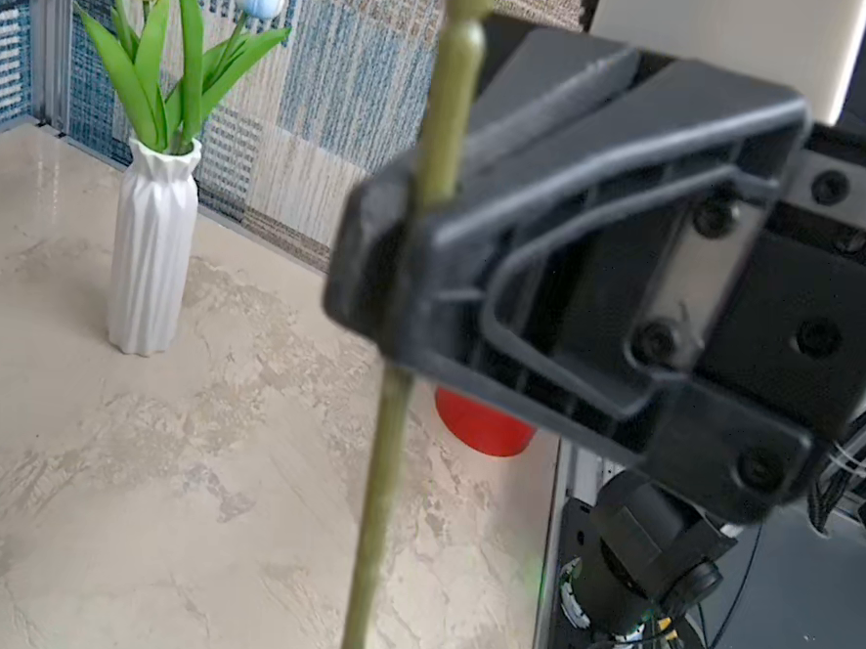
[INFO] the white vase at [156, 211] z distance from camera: 49.1 centimetres
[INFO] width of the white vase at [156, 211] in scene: 5.8 centimetres
